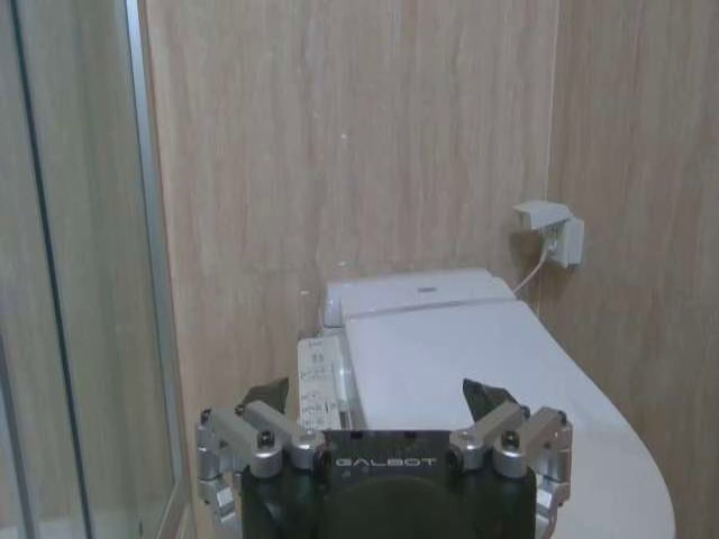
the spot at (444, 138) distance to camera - 100.0 cm
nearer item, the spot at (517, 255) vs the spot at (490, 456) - the spot at (490, 456)
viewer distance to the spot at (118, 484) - 74.4 cm
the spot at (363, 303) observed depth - 75.6 cm
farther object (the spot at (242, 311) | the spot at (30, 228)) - the spot at (242, 311)
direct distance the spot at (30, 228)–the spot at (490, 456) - 61.7 cm
